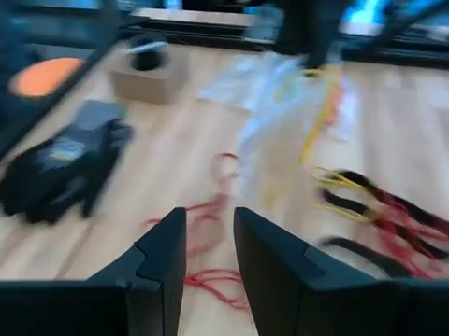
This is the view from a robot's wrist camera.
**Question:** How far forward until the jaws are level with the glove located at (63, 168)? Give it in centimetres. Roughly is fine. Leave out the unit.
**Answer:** 29

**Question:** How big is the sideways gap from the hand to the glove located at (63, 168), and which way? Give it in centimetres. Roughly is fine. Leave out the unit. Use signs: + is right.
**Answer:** -18

